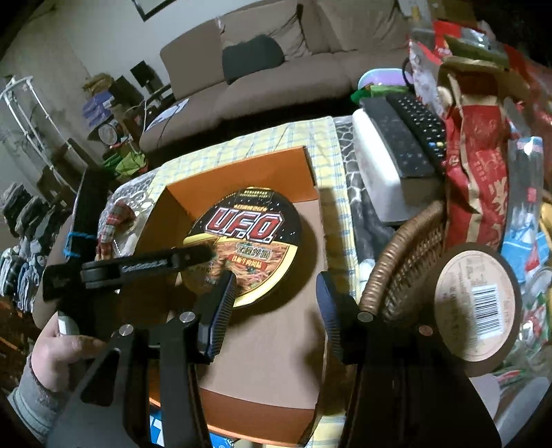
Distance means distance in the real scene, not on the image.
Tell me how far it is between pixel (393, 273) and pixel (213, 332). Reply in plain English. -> It's about 160 millimeters.
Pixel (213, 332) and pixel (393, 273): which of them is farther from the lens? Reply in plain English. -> It's pixel (393, 273).
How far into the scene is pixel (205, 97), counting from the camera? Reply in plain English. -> About 1058 millimeters.
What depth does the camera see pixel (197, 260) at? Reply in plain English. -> 198 millimeters from the camera.
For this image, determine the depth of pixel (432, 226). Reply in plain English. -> Somewhere near 179 millimeters.
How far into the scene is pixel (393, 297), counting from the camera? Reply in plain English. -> 181 millimeters or so.
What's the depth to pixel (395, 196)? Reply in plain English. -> It's 201 millimeters away.
